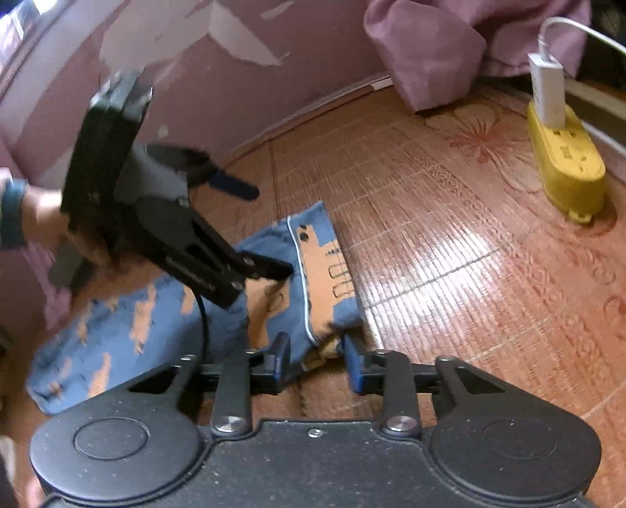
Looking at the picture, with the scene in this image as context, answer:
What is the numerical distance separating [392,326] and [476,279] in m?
0.058

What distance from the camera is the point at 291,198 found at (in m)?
0.305

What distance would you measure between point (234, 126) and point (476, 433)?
0.612 m

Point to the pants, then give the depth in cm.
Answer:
(313, 273), 20.7 cm

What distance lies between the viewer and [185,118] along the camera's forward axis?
493mm

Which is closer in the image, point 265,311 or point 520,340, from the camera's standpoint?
point 520,340

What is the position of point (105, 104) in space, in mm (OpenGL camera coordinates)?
(-102, 79, -94)

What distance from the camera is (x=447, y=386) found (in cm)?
7.1

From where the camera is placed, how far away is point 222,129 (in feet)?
1.719

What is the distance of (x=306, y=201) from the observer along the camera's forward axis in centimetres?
29.0

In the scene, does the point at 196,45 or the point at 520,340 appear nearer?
the point at 520,340

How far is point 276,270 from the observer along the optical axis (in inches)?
8.37

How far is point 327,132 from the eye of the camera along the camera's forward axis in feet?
1.231

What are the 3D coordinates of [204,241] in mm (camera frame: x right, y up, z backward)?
(-71, 18, -173)

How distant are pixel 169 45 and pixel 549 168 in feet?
2.025

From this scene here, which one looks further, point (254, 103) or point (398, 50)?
point (254, 103)

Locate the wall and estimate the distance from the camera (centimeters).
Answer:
[187, 90], 45.2 centimeters

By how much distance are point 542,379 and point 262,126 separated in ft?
1.946

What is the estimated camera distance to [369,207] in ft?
0.784
